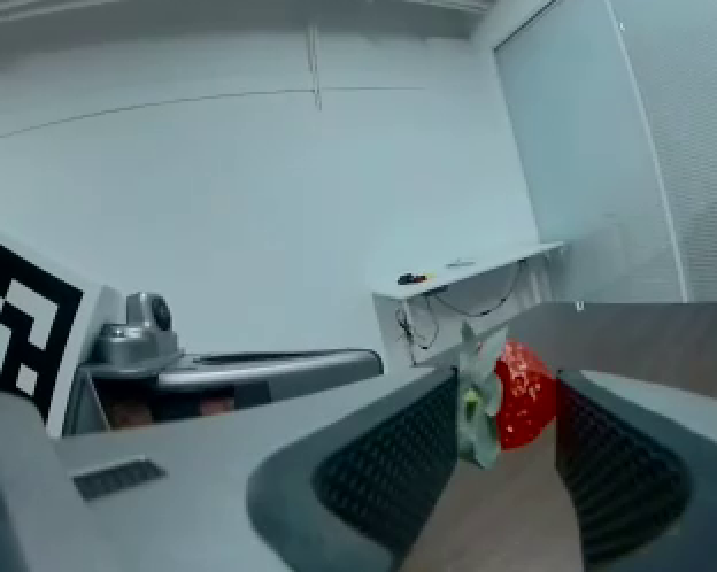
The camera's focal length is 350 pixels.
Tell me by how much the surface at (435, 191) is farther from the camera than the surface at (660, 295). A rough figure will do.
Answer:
Estimated 0.9 m.
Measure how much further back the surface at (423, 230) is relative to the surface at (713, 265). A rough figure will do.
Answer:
Around 1.3 m deeper.
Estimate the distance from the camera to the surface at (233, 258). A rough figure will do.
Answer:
Somewhere near 2.2 m.
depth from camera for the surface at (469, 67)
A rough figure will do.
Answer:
The surface at (469, 67) sits about 2.3 m away.
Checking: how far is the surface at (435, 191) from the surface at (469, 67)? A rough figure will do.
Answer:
~1.1 m
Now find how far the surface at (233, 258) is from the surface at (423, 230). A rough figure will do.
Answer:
It comes to 1.2 m.
